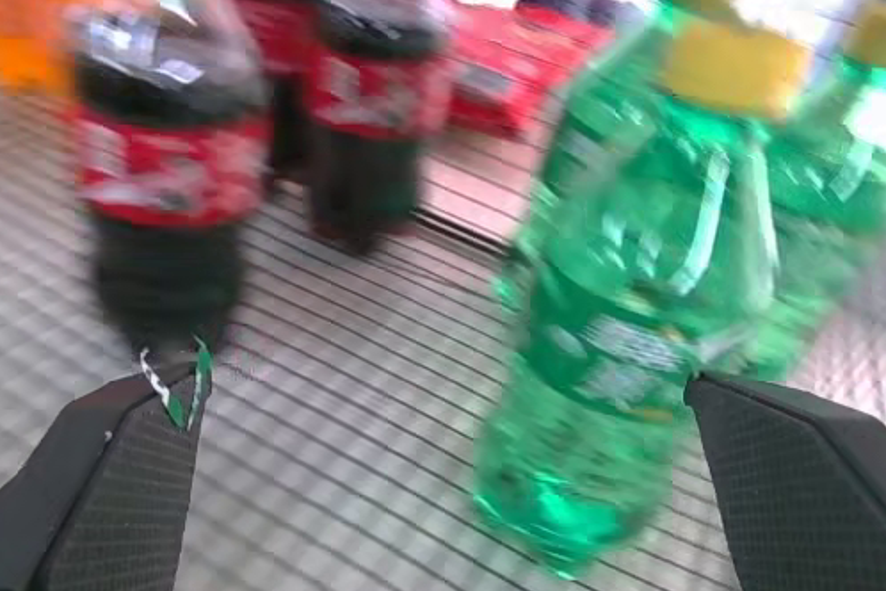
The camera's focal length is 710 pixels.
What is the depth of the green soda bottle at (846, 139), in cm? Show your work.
Physical size ≈ 12.0 cm
Endpoints: (812, 336), (870, 1)
Apparent size = √((870 − 812)² + (336 − 1)²) = 340 px
Distance from the camera = focal length × physical size ÷ apparent size = 710 × 12.0 ÷ 340 = 25.1 cm
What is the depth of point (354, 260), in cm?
35.7
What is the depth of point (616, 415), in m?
0.18
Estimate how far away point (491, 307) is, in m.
0.34
